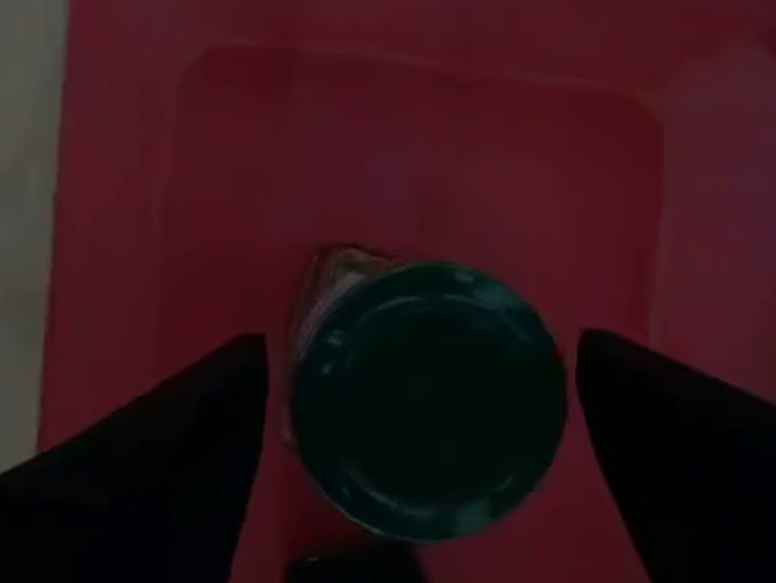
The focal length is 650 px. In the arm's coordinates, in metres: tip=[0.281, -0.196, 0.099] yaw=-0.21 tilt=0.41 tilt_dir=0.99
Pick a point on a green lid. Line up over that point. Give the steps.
Green lid: at (430, 373)
Going straight down, the gripper lands at: (426, 362)
Error right in the image ~ -0.002 m
Error up in the image ~ 0.001 m
Image right, in the arm's axes = (cos(yaw), sin(yaw)) = (cos(-0.21), sin(-0.21)) = (0.978, -0.208)
Image up, in the arm's axes = (-sin(yaw), cos(yaw)) = (0.208, 0.978)
Move = error right * image right + error up * image up = -0.002 * (0.978, -0.208) + 0.001 * (0.208, 0.978) = (-0.002, 0.001) m
New position = tip + move = (0.281, -0.196) + (-0.002, 0.001) = (0.279, -0.195) m
Length of the move = sqrt((-0.002)**2 + 0.001**2) = 0.002 m
Lined up already (within 0.02 m)? 0.002 < 0.02, so yes
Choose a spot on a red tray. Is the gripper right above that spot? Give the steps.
Red tray: at (572, 126)
Going straight down, the gripper lands at: (426, 362)
Error right in the image ~ 0.076 m
Error up in the image ~ 0.065 m
Image right, in the arm's axes = (cos(yaw), sin(yaw)) = (cos(-0.21), sin(-0.21)) = (0.978, -0.208)
Image up, in the arm's axes = (-sin(yaw), cos(yaw)) = (0.208, 0.978)
Move = error right * image right + error up * image up = 0.076 * (0.978, -0.208) + 0.065 * (0.208, 0.978) = (0.088, 0.048) m
New position = tip + move = (0.281, -0.196) + (0.088, 0.048) = (0.369, -0.148) m
Length of the move = sqrt(0.088**2 + 0.048**2) = 0.100 m
Lined up (within 0.02 m)? 0.100 >= 0.02, so no
